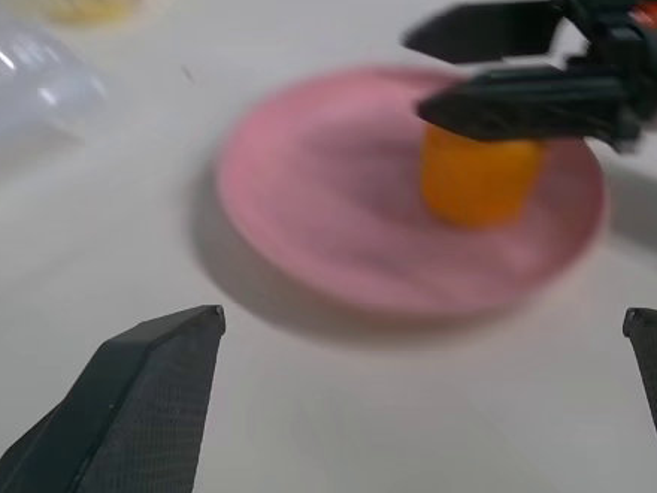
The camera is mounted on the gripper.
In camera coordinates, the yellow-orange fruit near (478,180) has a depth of 27.2 cm.
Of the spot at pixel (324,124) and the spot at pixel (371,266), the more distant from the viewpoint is the spot at pixel (324,124).
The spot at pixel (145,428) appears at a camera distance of 7.0 cm.
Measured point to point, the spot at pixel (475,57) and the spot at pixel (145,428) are 26.2 cm apart.
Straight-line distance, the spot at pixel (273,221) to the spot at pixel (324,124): 8.8 cm.
